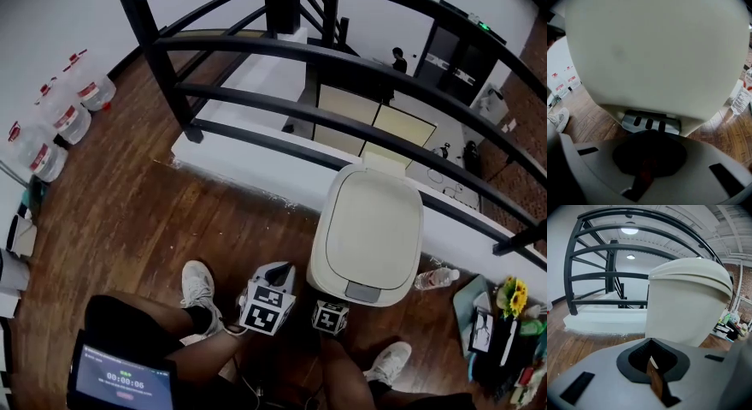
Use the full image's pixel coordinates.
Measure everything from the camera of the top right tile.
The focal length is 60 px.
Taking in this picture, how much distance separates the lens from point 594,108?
175 millimetres

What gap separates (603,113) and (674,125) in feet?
0.613

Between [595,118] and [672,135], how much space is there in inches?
7.93

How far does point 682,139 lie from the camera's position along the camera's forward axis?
0.249 ft

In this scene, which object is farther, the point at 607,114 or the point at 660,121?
the point at 607,114

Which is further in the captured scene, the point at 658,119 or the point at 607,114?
the point at 607,114

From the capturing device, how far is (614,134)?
106mm

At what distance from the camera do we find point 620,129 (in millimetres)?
115

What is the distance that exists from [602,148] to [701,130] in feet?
0.548

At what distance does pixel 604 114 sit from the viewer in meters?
0.150

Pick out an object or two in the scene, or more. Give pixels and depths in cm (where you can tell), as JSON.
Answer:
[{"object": "pedal", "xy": [649, 122], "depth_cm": 10.2}, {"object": "bin", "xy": [658, 52]}]

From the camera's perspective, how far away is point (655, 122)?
98 mm

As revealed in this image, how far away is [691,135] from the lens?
90 mm

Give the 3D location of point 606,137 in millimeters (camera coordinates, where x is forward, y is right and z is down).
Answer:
(100, -89, 74)

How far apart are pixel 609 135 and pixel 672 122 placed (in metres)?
0.128

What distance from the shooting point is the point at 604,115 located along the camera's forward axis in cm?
14.8

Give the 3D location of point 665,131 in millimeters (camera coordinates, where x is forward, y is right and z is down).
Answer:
(93, 26, 47)
